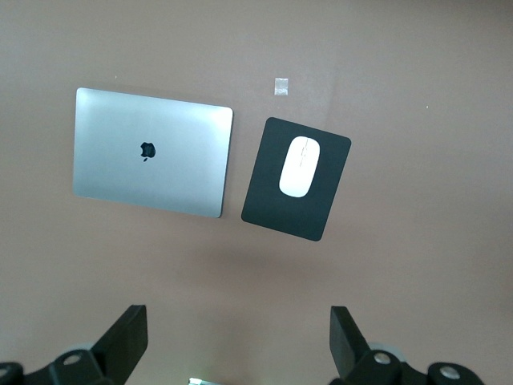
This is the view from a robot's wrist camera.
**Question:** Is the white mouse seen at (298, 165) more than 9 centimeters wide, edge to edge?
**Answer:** no

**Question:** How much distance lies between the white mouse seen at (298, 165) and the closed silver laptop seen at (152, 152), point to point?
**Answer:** 27.7 centimeters

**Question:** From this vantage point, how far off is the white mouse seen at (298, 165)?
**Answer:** 58.5 centimeters

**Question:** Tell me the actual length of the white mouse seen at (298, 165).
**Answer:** 11.4 centimeters

